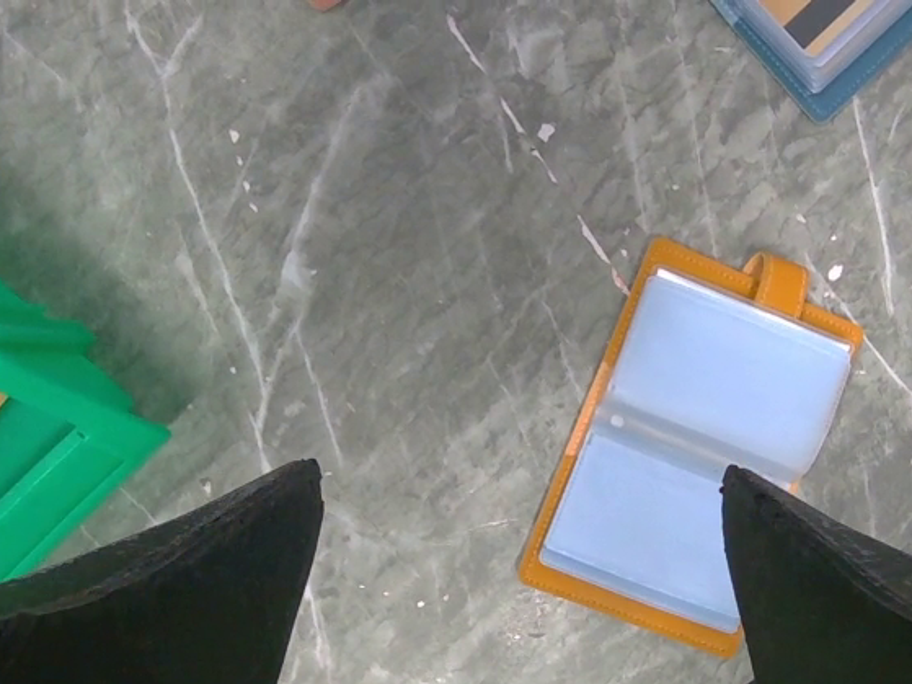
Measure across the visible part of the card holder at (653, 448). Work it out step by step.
True size ≈ 16.8 cm
Edge pixels: (622, 619), (769, 254)
Size in the image = √((769 - 622)² + (619 - 254)²) = 393 px
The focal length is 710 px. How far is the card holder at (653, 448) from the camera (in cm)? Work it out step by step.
Depth = focal length · true size / size in the image = 710 · 16.8 / 393 = 30.4 cm
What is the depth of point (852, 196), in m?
0.31
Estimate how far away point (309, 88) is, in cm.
28.8
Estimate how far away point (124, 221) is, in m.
0.28
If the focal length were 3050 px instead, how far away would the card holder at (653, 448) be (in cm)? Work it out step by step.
Depth = focal length · true size / size in the image = 3050 · 16.8 / 393 = 130.4 cm
